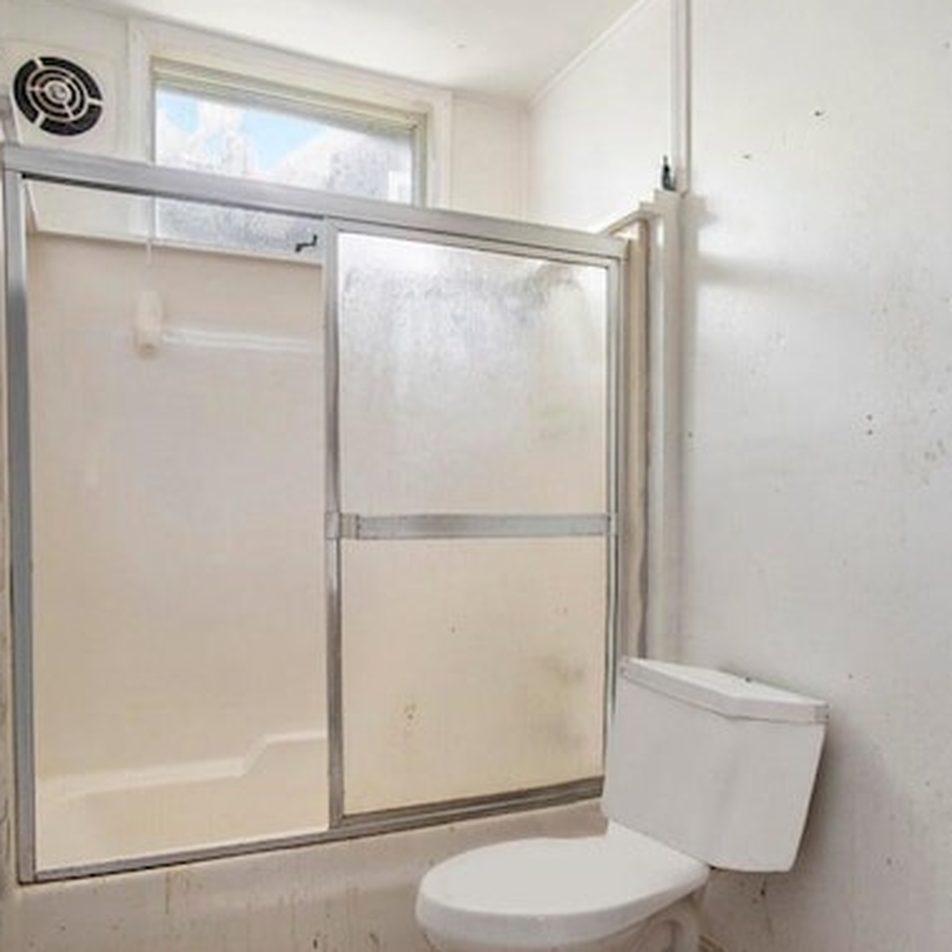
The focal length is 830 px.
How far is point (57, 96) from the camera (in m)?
2.38
